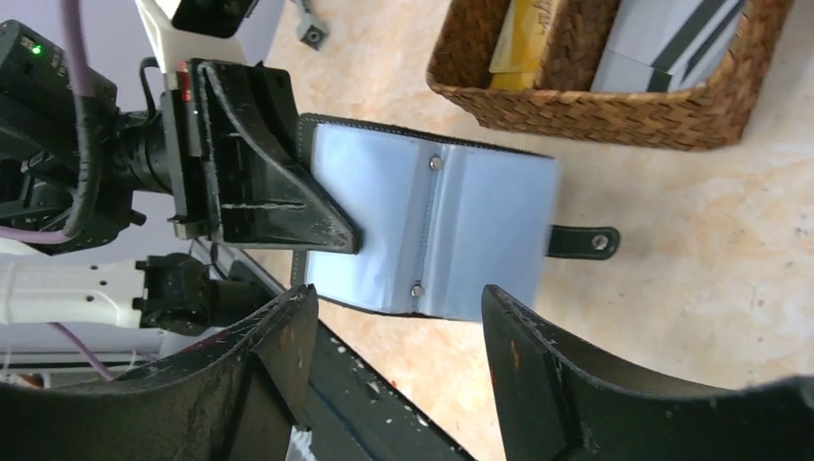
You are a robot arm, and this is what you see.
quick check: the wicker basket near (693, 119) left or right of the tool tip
Right
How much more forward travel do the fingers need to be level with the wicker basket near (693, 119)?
About 4 inches
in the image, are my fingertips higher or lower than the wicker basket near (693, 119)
Lower
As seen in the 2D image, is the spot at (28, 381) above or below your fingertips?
Below
